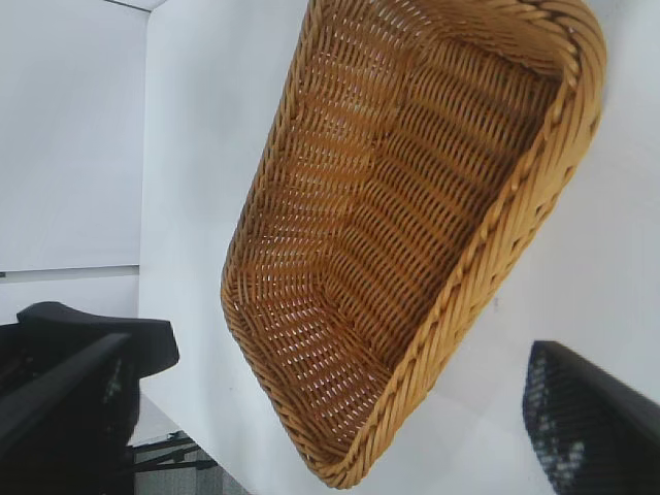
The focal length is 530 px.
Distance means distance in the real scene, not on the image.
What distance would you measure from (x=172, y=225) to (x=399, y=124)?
410 millimetres

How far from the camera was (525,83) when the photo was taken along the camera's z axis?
0.996 feet

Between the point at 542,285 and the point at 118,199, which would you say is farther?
the point at 118,199

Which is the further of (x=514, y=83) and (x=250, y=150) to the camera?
(x=250, y=150)

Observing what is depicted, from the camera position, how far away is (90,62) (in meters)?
0.730

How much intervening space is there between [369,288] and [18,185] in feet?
1.804

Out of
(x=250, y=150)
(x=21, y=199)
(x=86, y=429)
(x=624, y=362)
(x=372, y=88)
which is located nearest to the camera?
(x=86, y=429)

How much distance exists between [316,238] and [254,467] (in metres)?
0.276

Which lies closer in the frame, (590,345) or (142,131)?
(590,345)

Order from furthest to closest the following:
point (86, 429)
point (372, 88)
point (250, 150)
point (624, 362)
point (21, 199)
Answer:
point (21, 199)
point (250, 150)
point (372, 88)
point (624, 362)
point (86, 429)

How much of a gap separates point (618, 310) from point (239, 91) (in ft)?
1.363

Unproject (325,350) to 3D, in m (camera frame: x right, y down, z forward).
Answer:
(-0.006, 0.084, 0.385)

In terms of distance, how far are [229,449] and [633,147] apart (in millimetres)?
489

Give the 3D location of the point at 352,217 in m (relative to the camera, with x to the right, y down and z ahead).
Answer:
(0.014, -0.014, 0.401)

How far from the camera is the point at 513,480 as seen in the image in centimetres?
30.7

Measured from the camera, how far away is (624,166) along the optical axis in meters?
0.268

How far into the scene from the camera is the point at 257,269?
39.2cm

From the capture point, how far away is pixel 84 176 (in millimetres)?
748

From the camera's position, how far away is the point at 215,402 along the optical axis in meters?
0.600

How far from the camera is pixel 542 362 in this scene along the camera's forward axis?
0.114 metres

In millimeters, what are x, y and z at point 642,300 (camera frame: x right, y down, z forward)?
(150, 32, 259)

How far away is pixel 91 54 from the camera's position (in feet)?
2.392

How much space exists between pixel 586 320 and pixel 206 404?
462mm
